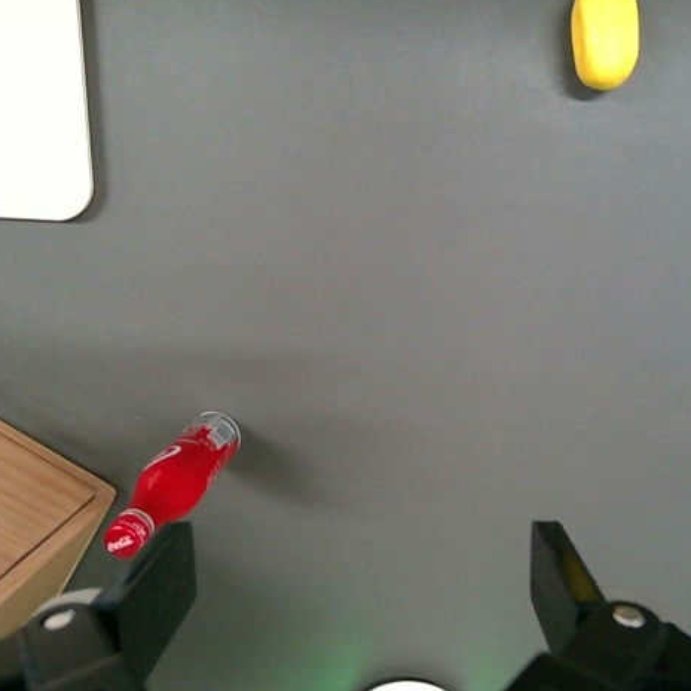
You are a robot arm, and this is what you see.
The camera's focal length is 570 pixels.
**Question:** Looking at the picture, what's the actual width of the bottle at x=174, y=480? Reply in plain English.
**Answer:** The physical width of the bottle at x=174, y=480 comes out to 2.0 inches.

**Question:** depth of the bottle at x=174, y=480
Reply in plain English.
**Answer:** Along the camera's viewing axis, the bottle at x=174, y=480 is 18.1 inches out.

